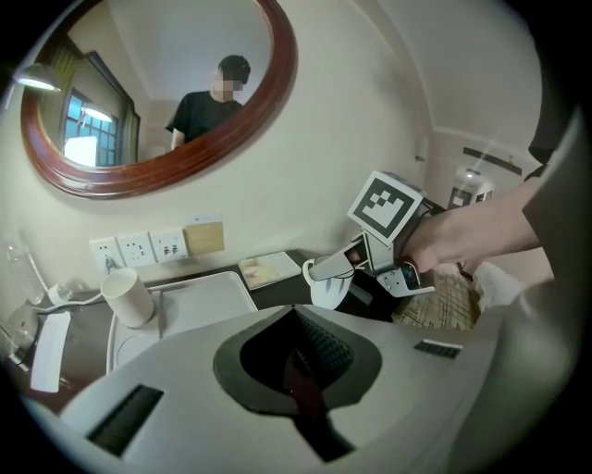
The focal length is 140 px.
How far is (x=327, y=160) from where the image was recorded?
20.28 inches

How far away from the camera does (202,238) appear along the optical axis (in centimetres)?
35.2

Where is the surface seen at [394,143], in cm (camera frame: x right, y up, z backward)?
(76.3, 69.1, -81.6)

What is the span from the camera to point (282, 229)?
1.689 ft

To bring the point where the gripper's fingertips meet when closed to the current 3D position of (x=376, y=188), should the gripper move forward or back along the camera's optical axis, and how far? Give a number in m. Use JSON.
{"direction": "forward", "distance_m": 0.030}

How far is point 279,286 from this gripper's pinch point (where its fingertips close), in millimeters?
291

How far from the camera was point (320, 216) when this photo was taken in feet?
2.014

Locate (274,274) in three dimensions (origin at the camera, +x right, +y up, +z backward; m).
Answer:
(-0.060, -0.122, -0.405)

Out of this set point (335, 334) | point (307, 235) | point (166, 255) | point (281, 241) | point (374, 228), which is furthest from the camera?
point (307, 235)

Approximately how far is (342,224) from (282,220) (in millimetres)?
405

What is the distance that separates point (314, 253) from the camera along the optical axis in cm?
69.6

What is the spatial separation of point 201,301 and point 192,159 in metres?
0.323

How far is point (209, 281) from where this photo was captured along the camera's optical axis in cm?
32.4

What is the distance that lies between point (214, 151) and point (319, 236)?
0.540 meters

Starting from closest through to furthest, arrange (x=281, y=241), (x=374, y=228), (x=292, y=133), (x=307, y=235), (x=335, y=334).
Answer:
(x=335, y=334), (x=374, y=228), (x=292, y=133), (x=281, y=241), (x=307, y=235)

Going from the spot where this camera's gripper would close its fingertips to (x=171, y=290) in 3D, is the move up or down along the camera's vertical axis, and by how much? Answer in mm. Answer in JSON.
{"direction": "down", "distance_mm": 87}

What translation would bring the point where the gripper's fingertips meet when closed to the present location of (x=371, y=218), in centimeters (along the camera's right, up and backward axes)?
(8.0, 7.0, -3.7)

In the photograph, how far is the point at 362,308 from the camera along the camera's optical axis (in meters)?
0.337

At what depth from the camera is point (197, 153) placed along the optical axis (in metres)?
0.252

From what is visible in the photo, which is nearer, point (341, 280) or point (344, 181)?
point (341, 280)

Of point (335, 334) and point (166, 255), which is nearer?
point (335, 334)

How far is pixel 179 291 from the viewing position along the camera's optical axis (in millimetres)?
272

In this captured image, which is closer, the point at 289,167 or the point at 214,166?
the point at 214,166

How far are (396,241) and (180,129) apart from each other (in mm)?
443

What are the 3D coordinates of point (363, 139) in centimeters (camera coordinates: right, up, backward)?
(34.9, 48.1, -58.9)

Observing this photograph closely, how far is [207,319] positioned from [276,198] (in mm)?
383

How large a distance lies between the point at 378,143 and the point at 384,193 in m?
0.854
